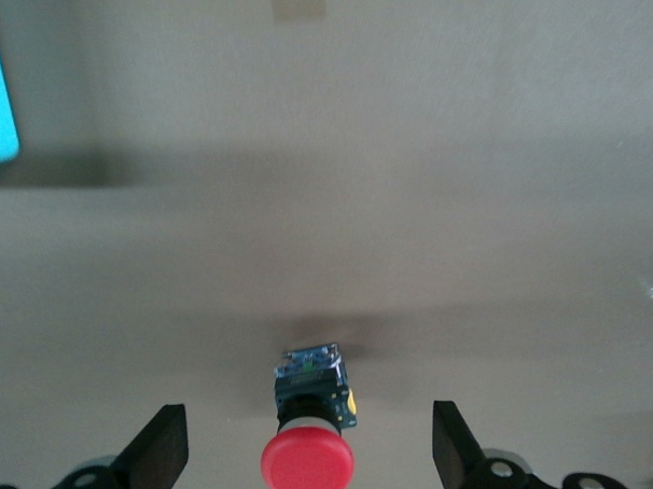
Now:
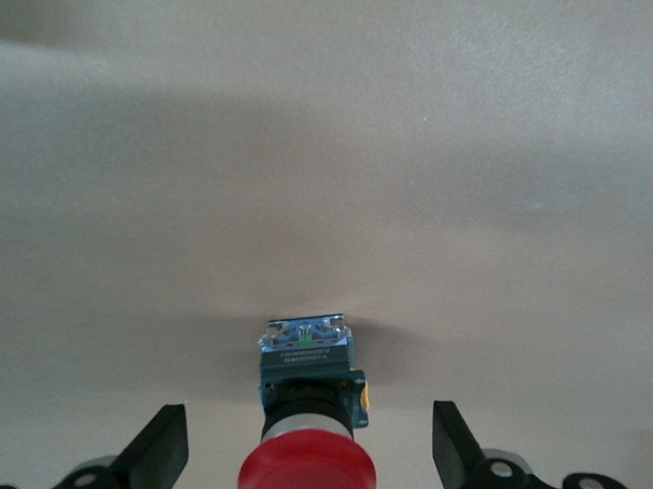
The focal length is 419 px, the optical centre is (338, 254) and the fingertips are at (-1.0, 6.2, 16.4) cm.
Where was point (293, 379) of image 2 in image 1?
[297, 395]
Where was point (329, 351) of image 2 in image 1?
[323, 373]
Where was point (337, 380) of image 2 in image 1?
[329, 393]
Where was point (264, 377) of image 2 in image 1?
[277, 395]
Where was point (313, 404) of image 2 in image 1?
[309, 410]
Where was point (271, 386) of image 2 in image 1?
[282, 401]
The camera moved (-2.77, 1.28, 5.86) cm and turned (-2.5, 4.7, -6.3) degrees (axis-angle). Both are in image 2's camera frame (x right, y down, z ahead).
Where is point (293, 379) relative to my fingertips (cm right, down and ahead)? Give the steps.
Match in image 1: (297, 395)
Lens distortion: small
With the camera's turn undone = (297, 395) rotated by (2.5, -4.7, 6.3) degrees = (248, 369)
Shift in x = 248 - 293 = -45 px
Pixels from centre = 248 - 338 = -90 px
Depth = (focal length × move right - pixels from centre × move ahead) / shift = (419 × (-2.77) - (-90) × 5.86) / (-45) = (-1160.63 - (-527.4)) / (-45) = -633.23 / (-45) = 14.1 cm
Right of the camera = (x - centre x) × depth / focal length = (293 - 338) × 14.1 / 419 = -1.5 cm
Down from the camera = (y - centre y) × depth / focal length = (379 - 254) × 14.1 / 419 = 4.2 cm
From the fingertips = (right, down, depth) - fingertips = (-1.5, 4.2, 14.1) - (-1.0, 6.2, 16.4) = (-0.5, -2.0, -2.3) cm
If I closed now, would that point be between the fingertips? no
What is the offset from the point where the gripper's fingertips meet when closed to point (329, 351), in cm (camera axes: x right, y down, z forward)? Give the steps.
Match in image 1: (323, 373)
Lens distortion: small
With the camera's turn undone = (323, 373) rotated by (2.5, -4.7, 6.3) degrees = (277, 350)
Shift in x = 277 - 329 = -52 px
Pixels from centre = 277 - 338 = -61 px
Depth = (focal length × move right - pixels from centre × move ahead) / shift = (419 × (-2.77) - (-61) × 5.86) / (-52) = (-1160.63 - (-357.46)) / (-52) = -803.17 / (-52) = 15.4 cm
Right of the camera = (x - centre x) × depth / focal length = (329 - 338) × 15.4 / 419 = -0.3 cm
Down from the camera = (y - centre y) × depth / focal length = (351 - 254) × 15.4 / 419 = 3.6 cm
From the fingertips = (right, down, depth) - fingertips = (-0.3, 3.6, 15.4) - (-1.0, 6.2, 16.4) = (0.7, -2.6, -1.0) cm
If I closed now, would that point be between the fingertips? no
